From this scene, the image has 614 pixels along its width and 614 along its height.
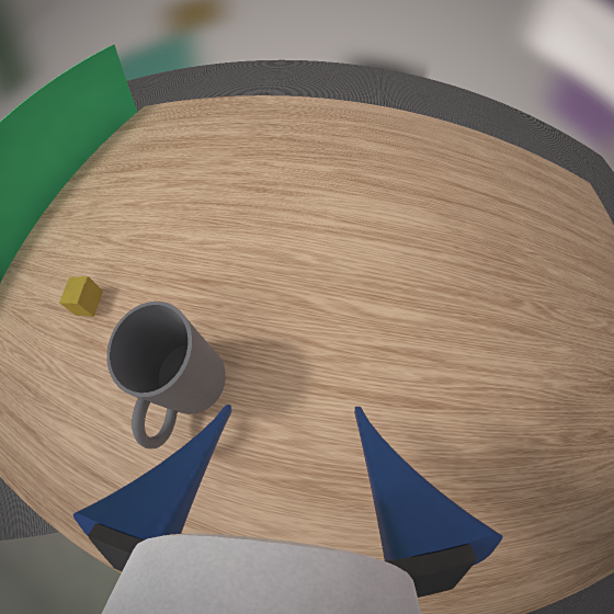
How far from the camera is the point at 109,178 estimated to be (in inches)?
16.44

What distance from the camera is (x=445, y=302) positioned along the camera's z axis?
0.973 ft

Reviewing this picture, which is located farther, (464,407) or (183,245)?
(183,245)

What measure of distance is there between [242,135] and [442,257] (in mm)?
397

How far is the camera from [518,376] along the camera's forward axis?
25.5 centimetres

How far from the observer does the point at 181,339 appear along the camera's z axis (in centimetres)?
25.8

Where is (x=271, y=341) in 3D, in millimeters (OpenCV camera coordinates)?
(-34, 33, 277)

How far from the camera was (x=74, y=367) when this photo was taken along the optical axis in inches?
10.14

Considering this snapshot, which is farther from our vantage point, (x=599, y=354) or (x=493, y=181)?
(x=493, y=181)

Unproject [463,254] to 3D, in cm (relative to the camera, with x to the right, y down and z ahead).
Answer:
(19.8, -6.6, 32.8)

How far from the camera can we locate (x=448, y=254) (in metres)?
0.327

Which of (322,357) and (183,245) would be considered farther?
(183,245)

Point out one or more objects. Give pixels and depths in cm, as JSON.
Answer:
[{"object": "cube", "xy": [81, 296], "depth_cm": 26.3}, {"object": "mug", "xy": [156, 360], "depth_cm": 24.9}]

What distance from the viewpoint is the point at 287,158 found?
16.26 inches

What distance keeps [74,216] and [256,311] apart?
15.74 inches

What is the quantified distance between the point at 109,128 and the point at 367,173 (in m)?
0.672

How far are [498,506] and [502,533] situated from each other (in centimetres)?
3.4

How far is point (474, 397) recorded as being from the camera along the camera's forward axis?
247 millimetres
